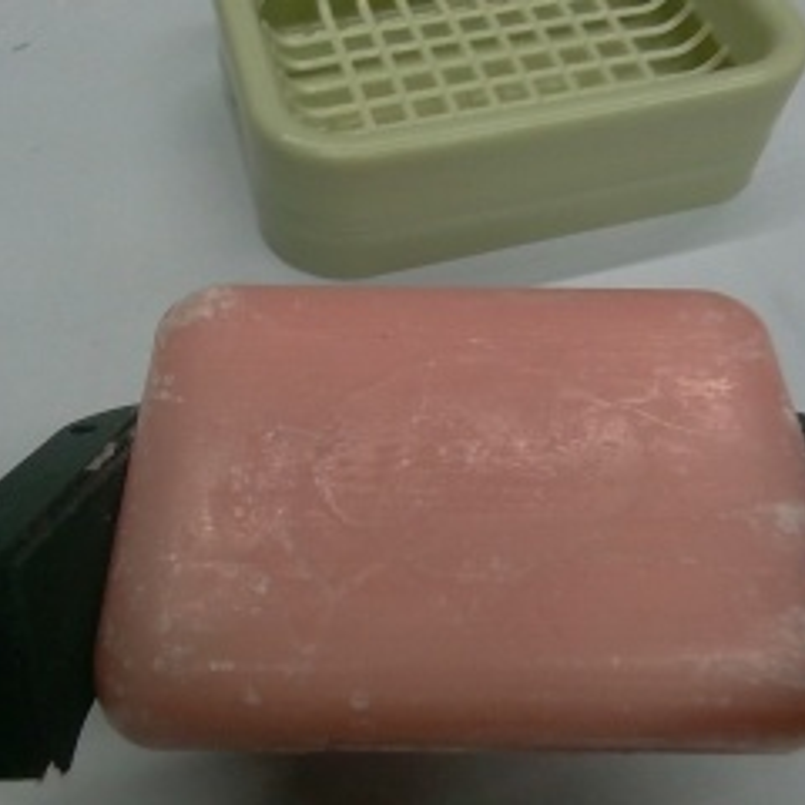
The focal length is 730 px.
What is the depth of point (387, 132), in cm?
13.7
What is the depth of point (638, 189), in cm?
16.0
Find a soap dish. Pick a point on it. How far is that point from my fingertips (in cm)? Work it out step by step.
Where the fingertips would meet: pixel (448, 444), depth ≈ 11.2 cm
Soap dish: pixel (464, 125), depth ≈ 13.8 cm
Ahead = object depth − fingertip depth = 13.8 − 11.2 = 2.6 cm
Right of the fingertips ≈ 0.6 cm
Down from the fingertips ≈ -5.9 cm
Total distance = √(ahead² + right² + down²) = √(2.6² + 0.6² + (-5.9)²) = 6.5 cm
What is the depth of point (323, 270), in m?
0.158
